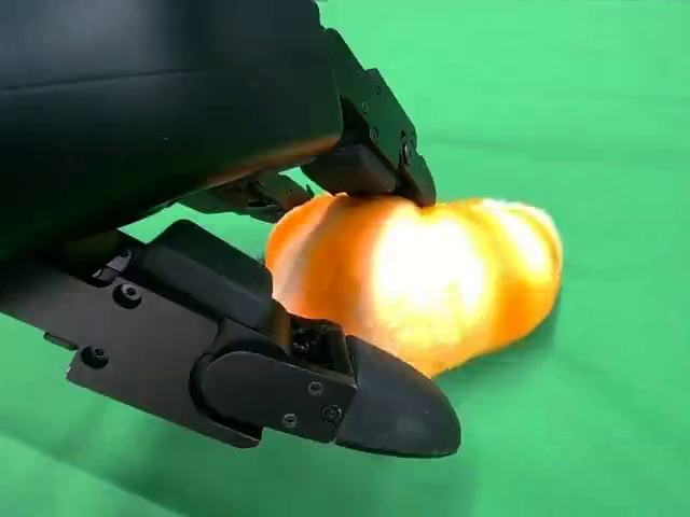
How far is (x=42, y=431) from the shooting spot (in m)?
0.151

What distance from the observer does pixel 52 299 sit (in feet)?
0.230

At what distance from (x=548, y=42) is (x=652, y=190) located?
18.9cm

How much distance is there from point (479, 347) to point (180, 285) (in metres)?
0.093

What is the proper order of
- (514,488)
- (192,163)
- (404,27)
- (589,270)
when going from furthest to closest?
1. (404,27)
2. (589,270)
3. (514,488)
4. (192,163)

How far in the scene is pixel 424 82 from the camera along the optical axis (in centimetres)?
30.6

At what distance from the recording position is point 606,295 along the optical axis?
159mm

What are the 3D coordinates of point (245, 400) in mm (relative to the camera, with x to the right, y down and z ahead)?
(-20, 27, 81)

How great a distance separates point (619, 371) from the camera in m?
0.139

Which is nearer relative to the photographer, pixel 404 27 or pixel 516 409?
pixel 516 409

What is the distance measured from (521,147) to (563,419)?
0.156 meters

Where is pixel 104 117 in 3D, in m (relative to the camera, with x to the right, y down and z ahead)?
(-0.033, -0.019, 0.056)

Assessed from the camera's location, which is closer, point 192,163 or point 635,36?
point 192,163

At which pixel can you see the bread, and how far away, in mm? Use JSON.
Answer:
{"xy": [442, 275], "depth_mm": 126}

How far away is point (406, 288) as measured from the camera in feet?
0.405

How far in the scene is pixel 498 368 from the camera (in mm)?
145

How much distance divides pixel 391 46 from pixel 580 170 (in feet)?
0.722

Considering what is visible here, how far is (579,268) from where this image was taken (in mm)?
170
